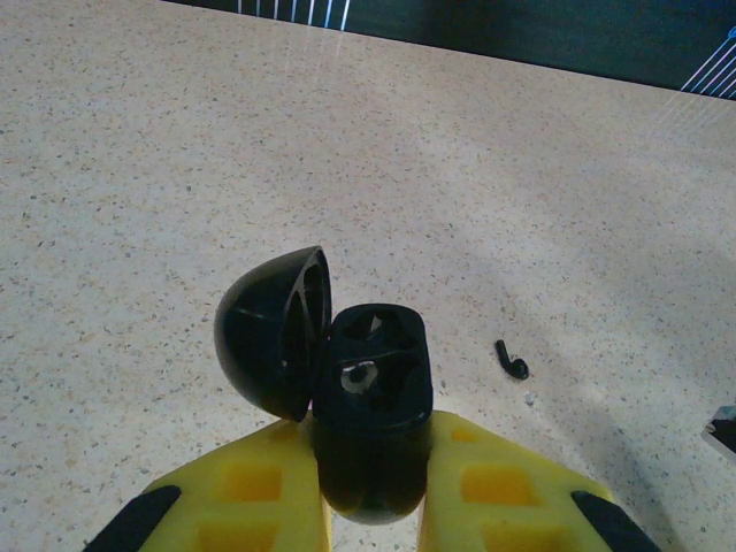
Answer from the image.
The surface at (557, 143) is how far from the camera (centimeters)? ~48.9 centimetres
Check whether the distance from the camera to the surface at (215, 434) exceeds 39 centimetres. no
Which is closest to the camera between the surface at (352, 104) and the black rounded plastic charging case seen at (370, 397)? the black rounded plastic charging case seen at (370, 397)
